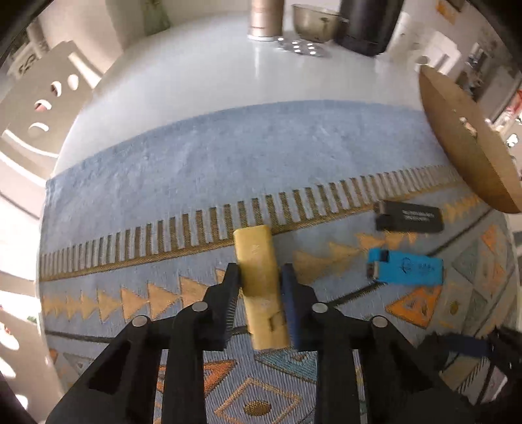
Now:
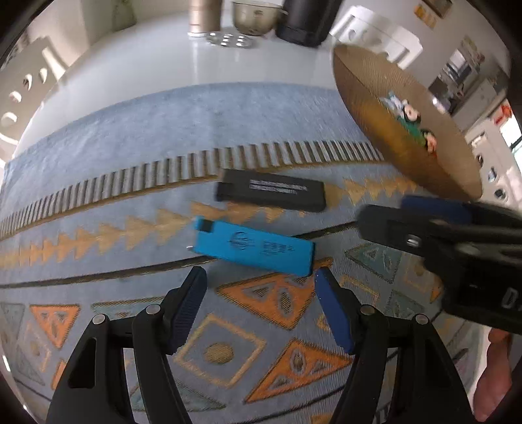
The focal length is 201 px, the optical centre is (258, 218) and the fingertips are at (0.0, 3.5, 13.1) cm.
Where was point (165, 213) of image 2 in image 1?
[336, 246]
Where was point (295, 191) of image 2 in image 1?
[428, 218]
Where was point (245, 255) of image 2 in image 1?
[408, 277]
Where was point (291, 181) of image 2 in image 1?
[423, 209]
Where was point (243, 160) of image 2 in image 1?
[384, 189]
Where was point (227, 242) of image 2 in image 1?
[397, 268]
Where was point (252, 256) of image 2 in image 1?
[412, 277]
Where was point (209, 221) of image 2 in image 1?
[386, 252]
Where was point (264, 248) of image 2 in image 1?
[419, 269]
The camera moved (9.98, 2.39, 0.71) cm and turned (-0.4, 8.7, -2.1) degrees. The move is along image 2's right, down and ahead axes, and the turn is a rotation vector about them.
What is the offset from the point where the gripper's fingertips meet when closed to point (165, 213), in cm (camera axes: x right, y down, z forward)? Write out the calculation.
In image 1: (336, 246)
Lens distortion: too large to triangulate
Depth: about 13.3 cm
Right of the camera: about -6.7 cm
Down from the camera: about -0.3 cm
Offset = (right, down, depth) - fingertips = (-6.7, -0.3, 13.3) - (0.0, 3.5, 13.1) = (-6.7, -3.8, 0.2) cm
Would the fingertips close on that exact spot? no
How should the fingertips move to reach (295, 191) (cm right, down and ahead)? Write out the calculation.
In image 1: (428, 218)
Lens distortion: too large to triangulate
Depth: about 14.3 cm
Right of the camera = (x - centre x) * depth / focal length = (295 - 258) * 14.3 / 201 = 2.6 cm
Down from the camera = (y - centre y) * depth / focal length = (191 - 218) * 14.3 / 201 = -1.9 cm
Offset = (right, down, depth) - fingertips = (2.6, -1.9, 14.3) - (0.0, 3.5, 13.1) = (2.6, -5.4, 1.2) cm
Would the fingertips close on that exact spot? no
